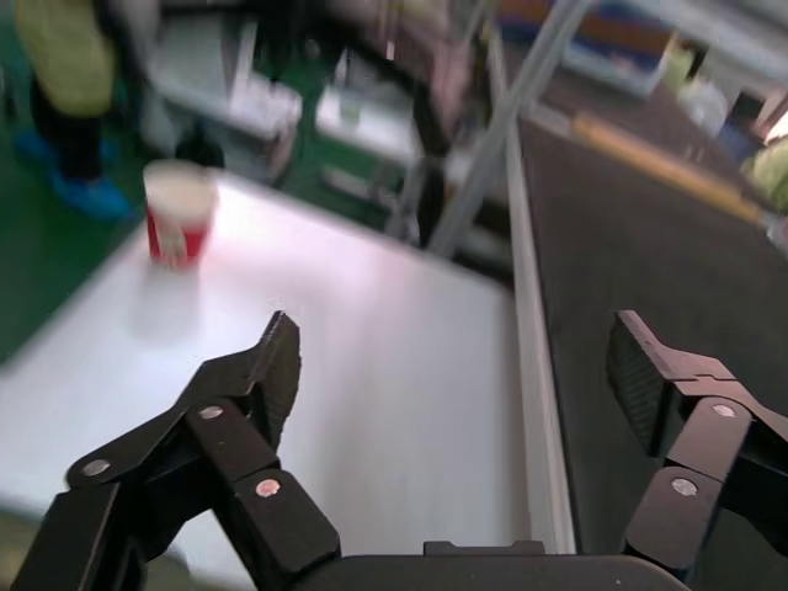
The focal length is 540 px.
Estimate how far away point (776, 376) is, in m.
0.504
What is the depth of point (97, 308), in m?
0.532
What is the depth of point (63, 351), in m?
0.485
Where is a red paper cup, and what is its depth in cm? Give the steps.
Location: (180, 184)
Edge pixels: (148, 216), (213, 211)
Span in pixels = √((213 - 148)² + (216 - 211)²) = 65 px
Real span ≈ 6.5 cm
Depth = focal length · real span / span in pixels = 540 · 6.5 / 65 = 54.0 cm
